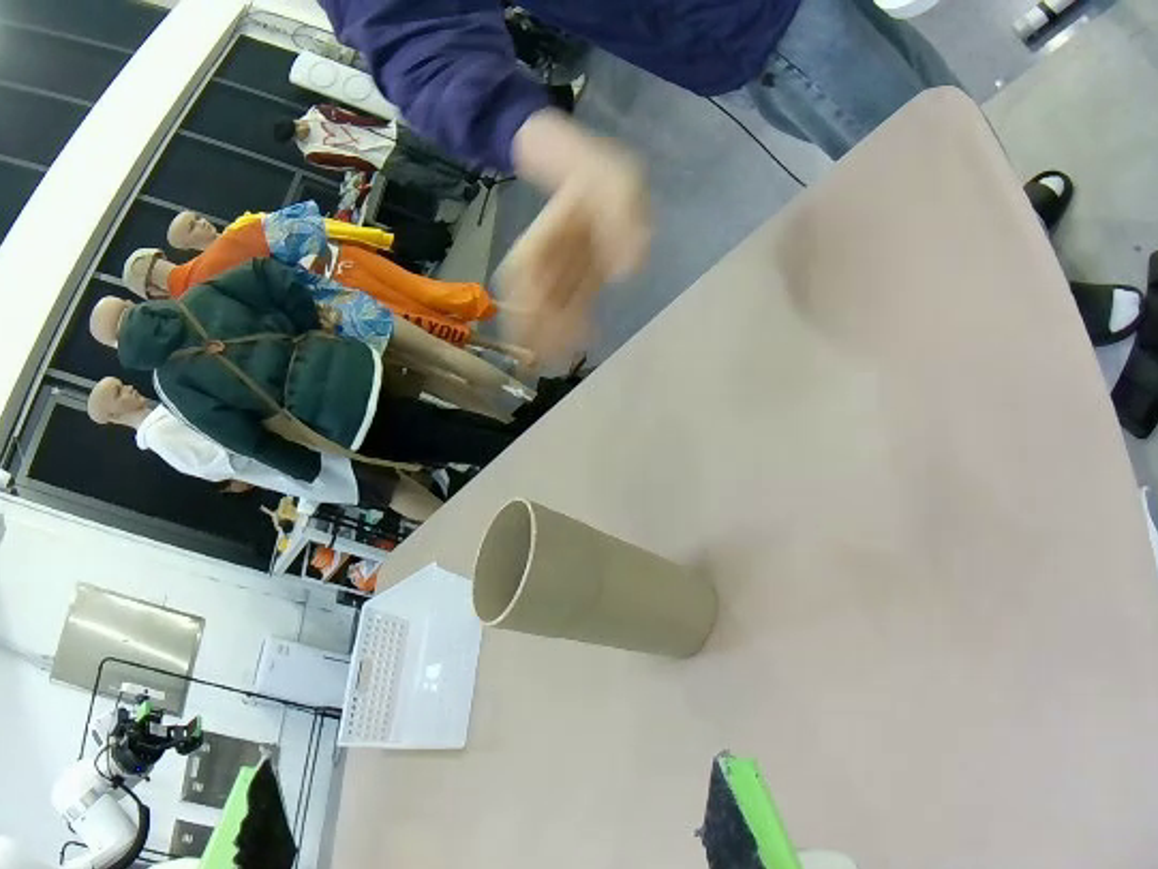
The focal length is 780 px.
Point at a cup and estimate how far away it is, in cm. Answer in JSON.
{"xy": [591, 585], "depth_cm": 48.0}
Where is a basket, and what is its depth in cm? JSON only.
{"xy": [375, 671], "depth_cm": 104.5}
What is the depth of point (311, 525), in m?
3.209
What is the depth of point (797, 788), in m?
0.417
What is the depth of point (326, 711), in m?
4.096
